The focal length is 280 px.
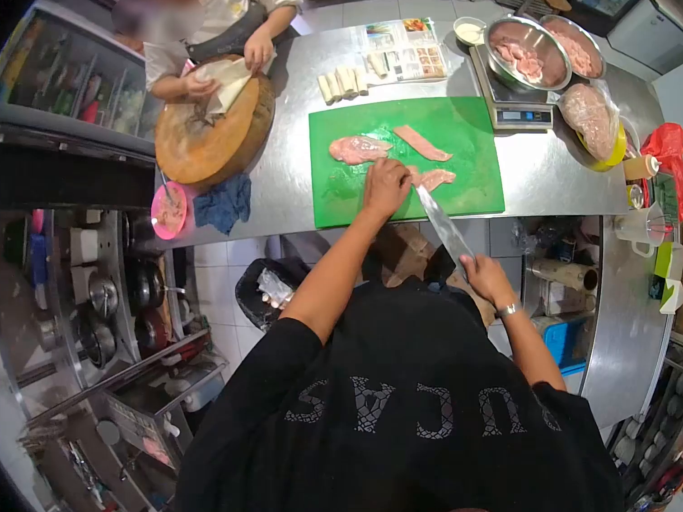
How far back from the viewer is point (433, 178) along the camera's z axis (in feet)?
1.870

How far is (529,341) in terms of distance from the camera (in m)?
0.392

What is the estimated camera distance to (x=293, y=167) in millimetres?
649

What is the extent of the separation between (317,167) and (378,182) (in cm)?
17.4

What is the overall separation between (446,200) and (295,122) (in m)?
0.416

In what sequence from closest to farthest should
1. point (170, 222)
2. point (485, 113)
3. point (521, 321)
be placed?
1. point (521, 321)
2. point (485, 113)
3. point (170, 222)

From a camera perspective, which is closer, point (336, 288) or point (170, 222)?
point (336, 288)

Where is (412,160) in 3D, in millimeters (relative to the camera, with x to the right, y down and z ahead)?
(156, -215, 581)

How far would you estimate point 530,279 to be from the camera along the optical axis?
1.145 m

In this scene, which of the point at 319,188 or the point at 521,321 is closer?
the point at 521,321

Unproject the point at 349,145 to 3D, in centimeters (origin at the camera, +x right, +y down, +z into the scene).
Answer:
(1.5, -25.1, 59.7)

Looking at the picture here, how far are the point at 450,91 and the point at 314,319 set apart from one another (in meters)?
0.600

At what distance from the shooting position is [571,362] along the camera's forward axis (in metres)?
0.897

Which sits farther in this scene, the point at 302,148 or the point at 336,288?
the point at 302,148

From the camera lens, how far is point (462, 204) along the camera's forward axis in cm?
55.9

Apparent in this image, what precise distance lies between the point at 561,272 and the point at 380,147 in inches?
36.15

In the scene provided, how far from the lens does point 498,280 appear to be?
46.6 centimetres

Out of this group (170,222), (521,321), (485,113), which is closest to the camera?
(521,321)

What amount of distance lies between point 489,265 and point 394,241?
3.095ft

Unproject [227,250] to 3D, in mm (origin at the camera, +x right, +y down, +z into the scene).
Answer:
(-703, -34, 1607)

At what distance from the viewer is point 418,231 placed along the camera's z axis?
1378 mm

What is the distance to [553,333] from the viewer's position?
0.942 m

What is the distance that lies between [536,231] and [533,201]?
0.756 meters
